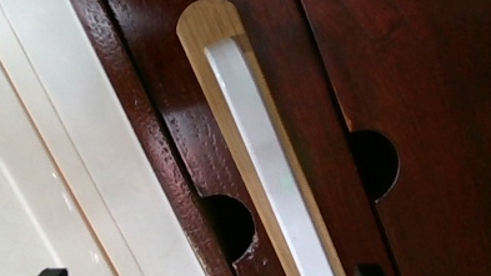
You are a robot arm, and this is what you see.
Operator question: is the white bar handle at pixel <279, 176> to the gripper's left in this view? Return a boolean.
False

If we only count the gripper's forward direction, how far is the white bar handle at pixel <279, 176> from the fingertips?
The white bar handle at pixel <279, 176> is 4.8 centimeters ahead.

